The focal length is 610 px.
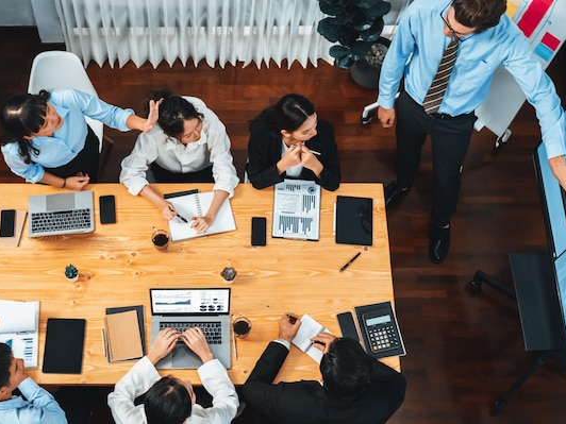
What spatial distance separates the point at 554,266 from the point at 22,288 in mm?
2428

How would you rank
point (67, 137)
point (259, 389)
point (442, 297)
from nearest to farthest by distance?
point (259, 389) < point (67, 137) < point (442, 297)

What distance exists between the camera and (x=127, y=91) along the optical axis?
4297mm

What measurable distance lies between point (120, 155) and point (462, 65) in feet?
7.48

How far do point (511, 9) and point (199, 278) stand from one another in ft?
7.32

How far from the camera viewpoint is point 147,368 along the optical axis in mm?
2502

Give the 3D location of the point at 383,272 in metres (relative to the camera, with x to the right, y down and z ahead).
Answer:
(0.46, 0.27, 2.74)

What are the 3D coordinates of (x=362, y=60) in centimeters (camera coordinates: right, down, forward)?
(55, -106, 421)

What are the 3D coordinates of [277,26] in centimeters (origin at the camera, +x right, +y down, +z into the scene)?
(-4, -132, 431)

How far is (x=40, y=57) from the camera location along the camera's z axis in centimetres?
315

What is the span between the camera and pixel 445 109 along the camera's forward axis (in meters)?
3.07

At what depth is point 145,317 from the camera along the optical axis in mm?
2648

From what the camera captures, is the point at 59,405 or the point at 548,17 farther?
the point at 548,17

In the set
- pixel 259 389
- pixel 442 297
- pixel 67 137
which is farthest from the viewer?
pixel 442 297

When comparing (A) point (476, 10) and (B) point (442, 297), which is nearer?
(A) point (476, 10)

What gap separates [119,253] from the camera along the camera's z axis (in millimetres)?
2770

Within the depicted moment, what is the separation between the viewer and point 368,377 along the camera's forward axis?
228 cm

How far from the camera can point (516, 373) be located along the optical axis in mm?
3484

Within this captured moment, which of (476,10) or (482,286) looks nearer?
(476,10)

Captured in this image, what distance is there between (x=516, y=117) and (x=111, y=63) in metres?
2.90

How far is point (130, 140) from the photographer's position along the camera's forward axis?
4.08 m

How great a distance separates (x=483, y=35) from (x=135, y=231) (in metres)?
1.81

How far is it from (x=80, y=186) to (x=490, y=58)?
78.8 inches
